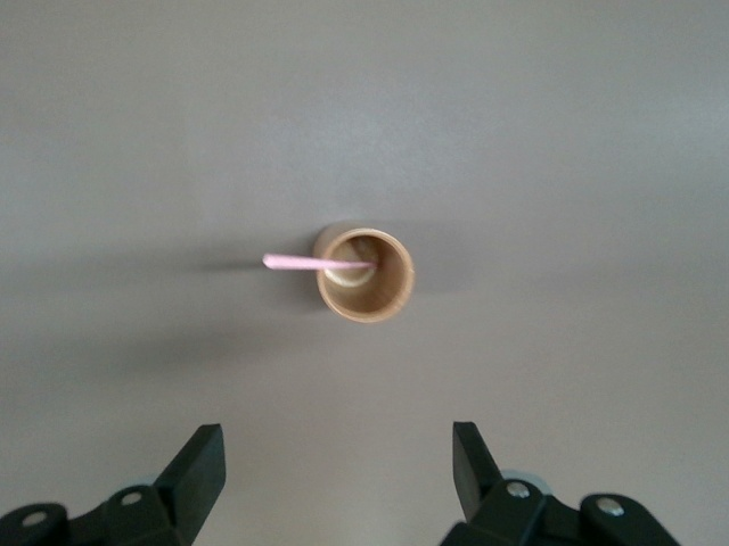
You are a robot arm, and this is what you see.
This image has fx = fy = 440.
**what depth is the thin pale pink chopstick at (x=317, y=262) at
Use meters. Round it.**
0.36

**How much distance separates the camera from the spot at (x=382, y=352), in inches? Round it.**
20

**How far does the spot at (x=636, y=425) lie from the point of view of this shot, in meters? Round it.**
0.60

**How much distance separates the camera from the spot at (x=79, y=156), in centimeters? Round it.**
43

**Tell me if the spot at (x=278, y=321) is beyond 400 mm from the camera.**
Yes

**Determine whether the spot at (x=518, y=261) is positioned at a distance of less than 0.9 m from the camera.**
Yes

